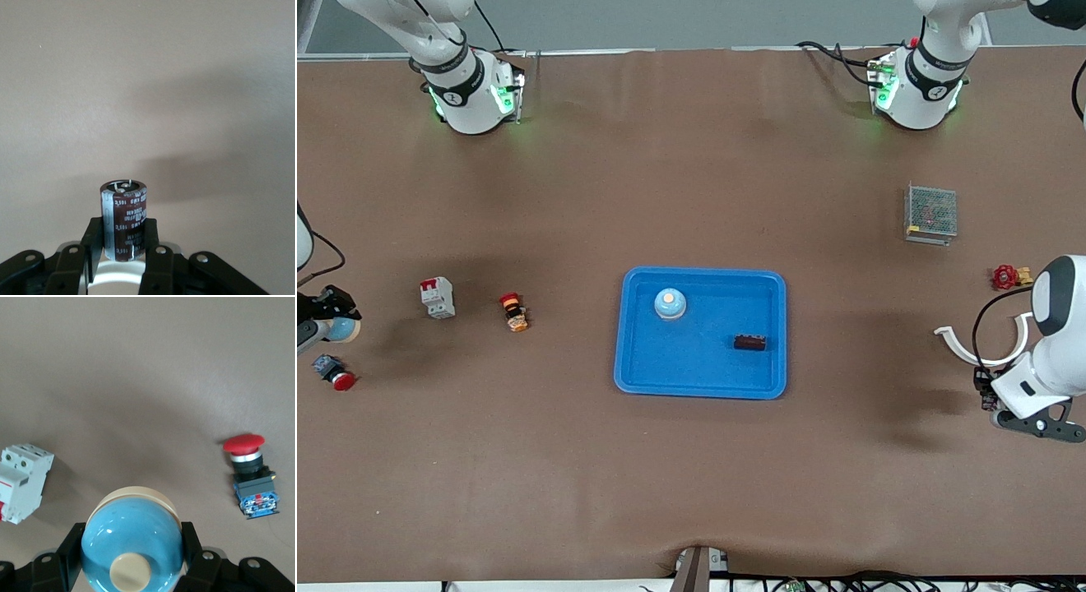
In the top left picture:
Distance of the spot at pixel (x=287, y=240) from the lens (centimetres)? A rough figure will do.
24 cm, roughly.
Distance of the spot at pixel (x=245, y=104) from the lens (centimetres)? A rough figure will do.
22 cm, roughly.
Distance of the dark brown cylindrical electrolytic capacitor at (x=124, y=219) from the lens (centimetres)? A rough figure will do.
14 cm, roughly.
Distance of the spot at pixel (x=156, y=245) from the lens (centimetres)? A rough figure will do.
12 cm, roughly.
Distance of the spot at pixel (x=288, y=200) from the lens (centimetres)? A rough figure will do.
23 cm, roughly.
